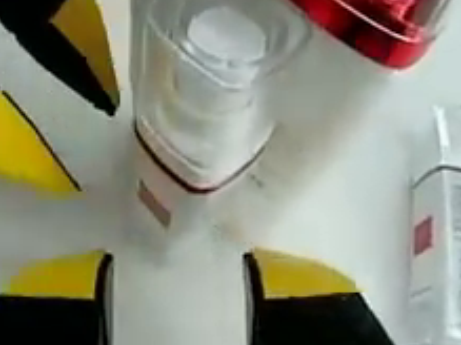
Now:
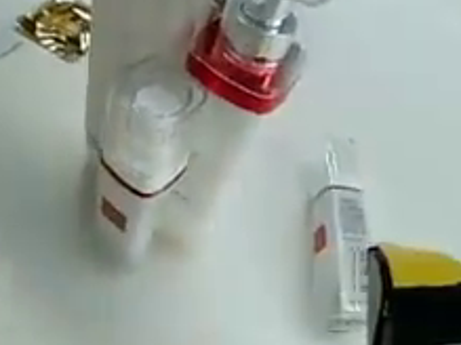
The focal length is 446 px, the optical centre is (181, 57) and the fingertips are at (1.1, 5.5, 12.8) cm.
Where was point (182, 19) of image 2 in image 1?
out of view
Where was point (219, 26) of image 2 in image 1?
out of view
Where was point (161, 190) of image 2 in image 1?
[226, 180]
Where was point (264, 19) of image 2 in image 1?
out of view
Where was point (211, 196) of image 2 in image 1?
[305, 178]
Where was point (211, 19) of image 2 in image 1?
out of view
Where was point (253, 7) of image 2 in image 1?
out of view
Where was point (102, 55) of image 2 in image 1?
out of view
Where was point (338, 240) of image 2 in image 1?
[447, 238]
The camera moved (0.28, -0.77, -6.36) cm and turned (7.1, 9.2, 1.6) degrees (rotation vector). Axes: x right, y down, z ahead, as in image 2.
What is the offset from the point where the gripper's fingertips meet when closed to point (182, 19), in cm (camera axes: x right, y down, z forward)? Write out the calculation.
Same point in image 1: out of view, so can't triangulate
Depth ≈ 16.3 cm
Right of the camera = (x − centre x) × depth ÷ focal length = (182 − 181) × 16.3 ÷ 446 = 0.0 cm
Down from the camera = (y − centre y) × depth ÷ focal length = (19 − 57) × 16.3 ÷ 446 = -1.4 cm
From the fingertips = (right, down, depth) − fingertips = (0.0, -1.4, 16.3) − (1.1, 5.5, 12.8) = (-1.1, -6.9, 3.5) cm
Between the fingers? no
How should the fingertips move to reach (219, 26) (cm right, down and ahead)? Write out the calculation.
Same point in image 1: out of view, so can't triangulate
Depth ≈ 15.9 cm
Right of the camera = (x − centre x) × depth ÷ focal length = (219 − 181) × 15.9 ÷ 446 = 1.4 cm
Down from the camera = (y − centre y) × depth ÷ focal length = (26 − 57) × 15.9 ÷ 446 = -1.1 cm
From the fingertips = (right, down, depth) − fingertips = (1.4, -1.1, 15.9) − (1.1, 5.5, 12.8) = (0.3, -6.6, 3.1) cm
Between the fingers? no
